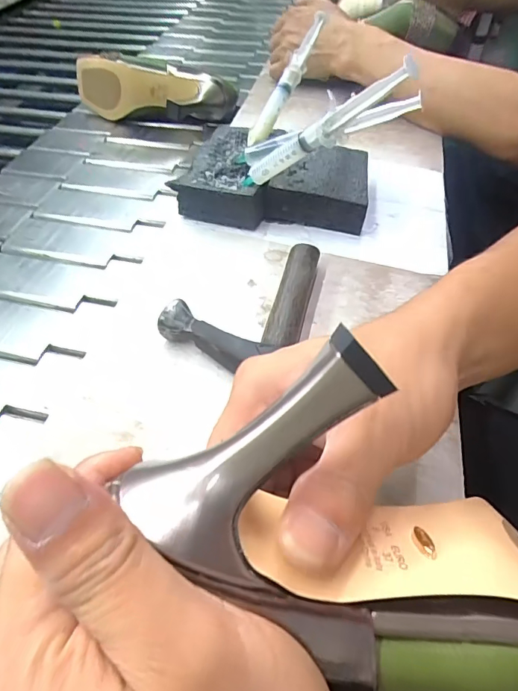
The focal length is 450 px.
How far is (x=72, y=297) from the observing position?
438 millimetres

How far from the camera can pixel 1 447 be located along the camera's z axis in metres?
0.332

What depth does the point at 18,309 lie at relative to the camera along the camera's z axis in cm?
42.6

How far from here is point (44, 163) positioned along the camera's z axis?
23.69 inches

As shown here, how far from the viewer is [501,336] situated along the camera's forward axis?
220mm

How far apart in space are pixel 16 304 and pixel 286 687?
1.373 feet

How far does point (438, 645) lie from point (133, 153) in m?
0.659

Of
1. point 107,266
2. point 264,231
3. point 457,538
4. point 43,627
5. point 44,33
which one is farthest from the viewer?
point 44,33

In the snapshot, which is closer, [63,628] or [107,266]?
[63,628]

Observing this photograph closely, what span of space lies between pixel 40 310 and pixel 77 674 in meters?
0.377

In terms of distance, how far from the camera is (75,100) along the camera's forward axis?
0.734 meters

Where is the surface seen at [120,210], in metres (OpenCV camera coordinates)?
(-0.164, -0.160, 0.535)

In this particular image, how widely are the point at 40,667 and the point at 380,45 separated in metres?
0.655

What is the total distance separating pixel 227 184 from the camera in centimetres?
40.8

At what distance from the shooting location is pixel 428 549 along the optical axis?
6.02 inches

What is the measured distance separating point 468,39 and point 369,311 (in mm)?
2153

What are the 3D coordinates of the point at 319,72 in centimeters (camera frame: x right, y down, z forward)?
(8.1, -36.6, 60.6)

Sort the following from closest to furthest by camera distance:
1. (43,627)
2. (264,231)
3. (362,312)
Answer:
(43,627) → (362,312) → (264,231)

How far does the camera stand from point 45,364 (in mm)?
381

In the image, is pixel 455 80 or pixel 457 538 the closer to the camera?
pixel 457 538

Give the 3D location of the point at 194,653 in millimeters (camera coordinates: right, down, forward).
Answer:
(-15, 70, 103)

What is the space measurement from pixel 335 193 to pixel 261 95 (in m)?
0.307

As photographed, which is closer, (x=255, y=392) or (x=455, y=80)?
(x=255, y=392)
